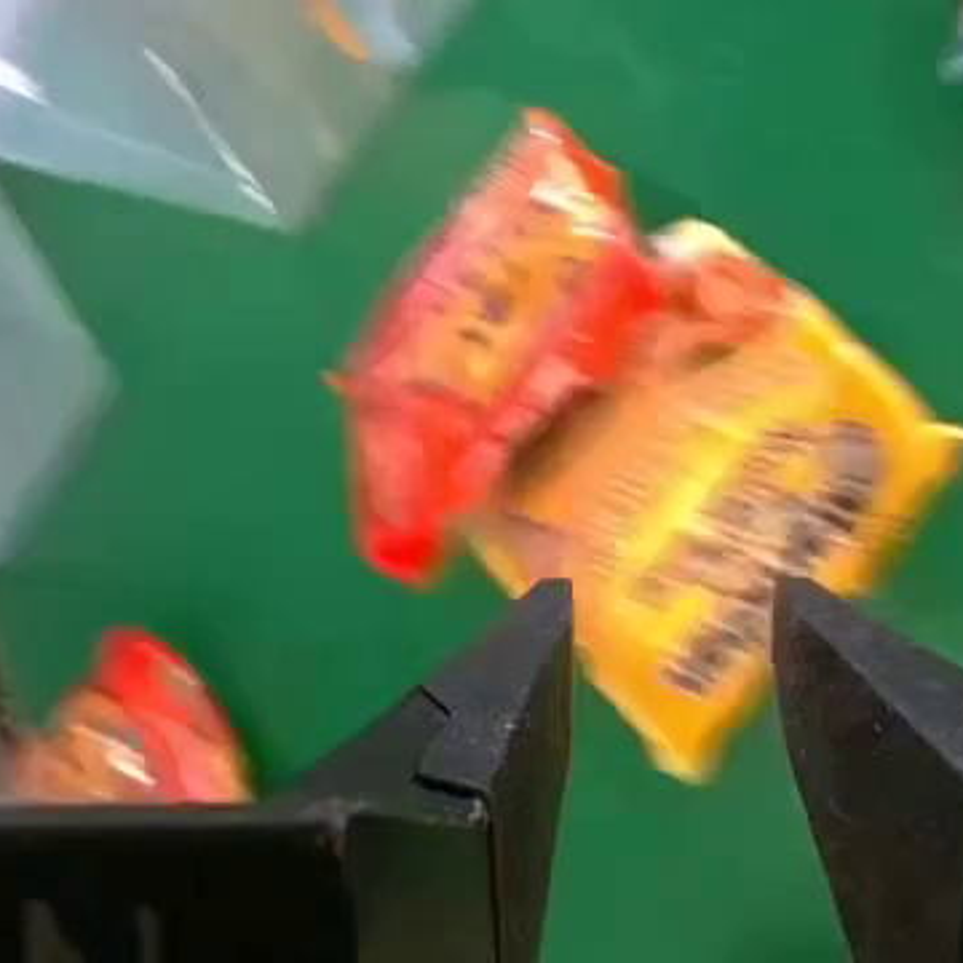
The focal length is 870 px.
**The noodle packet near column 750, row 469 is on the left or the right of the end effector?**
right

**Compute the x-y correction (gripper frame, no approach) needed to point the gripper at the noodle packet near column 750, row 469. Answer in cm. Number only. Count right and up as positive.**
2.8, -2.8

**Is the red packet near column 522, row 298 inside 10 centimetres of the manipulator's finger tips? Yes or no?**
No

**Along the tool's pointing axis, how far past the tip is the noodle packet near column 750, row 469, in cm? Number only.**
13.3

